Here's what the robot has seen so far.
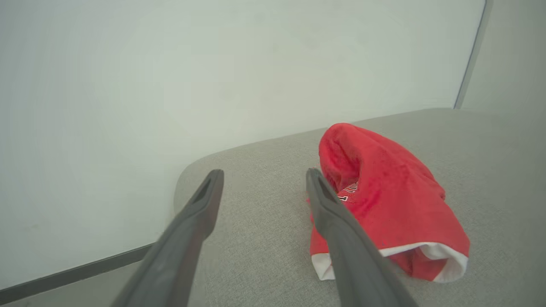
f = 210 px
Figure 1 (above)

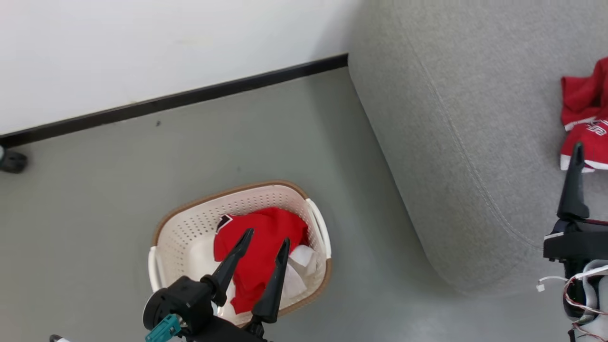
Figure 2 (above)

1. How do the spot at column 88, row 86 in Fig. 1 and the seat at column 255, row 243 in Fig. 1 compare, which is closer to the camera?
the seat at column 255, row 243 in Fig. 1
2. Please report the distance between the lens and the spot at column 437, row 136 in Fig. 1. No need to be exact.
473 millimetres
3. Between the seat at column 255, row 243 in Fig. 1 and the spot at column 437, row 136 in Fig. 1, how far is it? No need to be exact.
486 millimetres
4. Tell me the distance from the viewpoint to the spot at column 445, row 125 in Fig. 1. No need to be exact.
544 millimetres
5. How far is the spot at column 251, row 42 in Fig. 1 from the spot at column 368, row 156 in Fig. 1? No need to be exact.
432 millimetres
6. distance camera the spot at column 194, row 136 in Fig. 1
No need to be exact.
534 millimetres
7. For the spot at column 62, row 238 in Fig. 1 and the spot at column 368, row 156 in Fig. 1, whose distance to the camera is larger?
the spot at column 62, row 238 in Fig. 1
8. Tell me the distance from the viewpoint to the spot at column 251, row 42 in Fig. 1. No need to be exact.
484 millimetres
